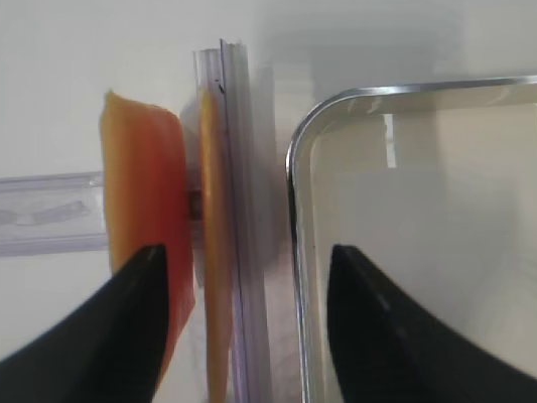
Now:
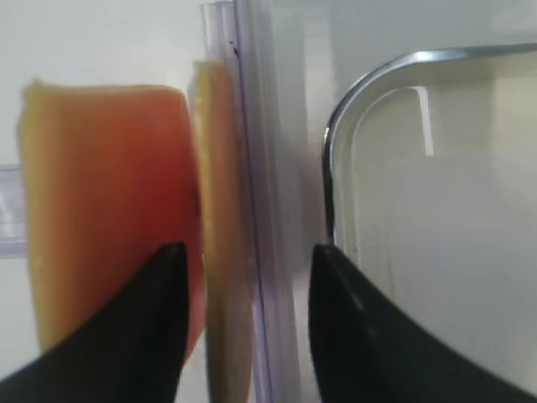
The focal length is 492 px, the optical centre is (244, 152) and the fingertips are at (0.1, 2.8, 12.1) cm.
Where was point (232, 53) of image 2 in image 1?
[217, 89]
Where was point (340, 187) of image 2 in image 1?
[300, 195]
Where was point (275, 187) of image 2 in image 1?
[250, 194]
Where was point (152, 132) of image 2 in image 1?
[165, 146]
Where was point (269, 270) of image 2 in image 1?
[246, 264]
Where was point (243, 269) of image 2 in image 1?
[226, 262]
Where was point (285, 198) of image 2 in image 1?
[257, 204]
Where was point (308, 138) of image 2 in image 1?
[276, 155]
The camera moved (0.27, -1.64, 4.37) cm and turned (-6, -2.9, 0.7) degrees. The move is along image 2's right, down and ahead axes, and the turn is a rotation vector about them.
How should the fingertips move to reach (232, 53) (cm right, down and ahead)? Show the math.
Match in image 1: (217, 89)
Lens distortion: small
Without the rotation = (217, 89) rotated by (6, 2.9, -0.7) degrees = (241, 36)
Shift in y = 36 - 53 = -17 px
Pixels from centre = 36 - 152 = -116 px
Depth = (focal length * move down - pixels from centre * move ahead) / shift = (492 * (-1.64) - (-116) * 4.37) / (-17) = (-806.88 - (-506.92)) / (-17) = -299.96 / (-17) = 17.6 cm
Right of the camera = (x - centre x) * depth / focal length = (232 - 244) * 17.6 / 492 = -0.4 cm
Down from the camera = (y - centre y) * depth / focal length = (53 - 152) * 17.6 / 492 = -3.5 cm
From the fingertips = (right, down, depth) - fingertips = (-0.4, -3.5, 17.6) - (0.1, 2.8, 12.1) = (-0.5, -6.3, 5.5) cm
If I closed now, would that point be between the fingertips? no
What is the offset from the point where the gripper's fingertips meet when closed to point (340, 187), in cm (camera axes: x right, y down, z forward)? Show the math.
Match in image 1: (300, 195)
Lens distortion: small
Without the rotation = (300, 195) rotated by (6, 2.9, -0.7) degrees = (325, 143)
Shift in y = 143 - 187 = -44 px
Pixels from centre = 143 - 152 = -9 px
Depth = (focal length * move down - pixels from centre * move ahead) / shift = (492 * (-1.64) - (-9) * 4.37) / (-44) = (-806.88 - (-39.33)) / (-44) = -767.55 / (-44) = 17.4 cm
Right of the camera = (x - centre x) * depth / focal length = (340 - 244) * 17.4 / 492 = 3.4 cm
Down from the camera = (y - centre y) * depth / focal length = (187 - 152) * 17.4 / 492 = 1.2 cm
From the fingertips = (right, down, depth) - fingertips = (3.4, 1.2, 17.4) - (0.1, 2.8, 12.1) = (3.3, -1.6, 5.3) cm
If I closed now, would that point be between the fingertips? no
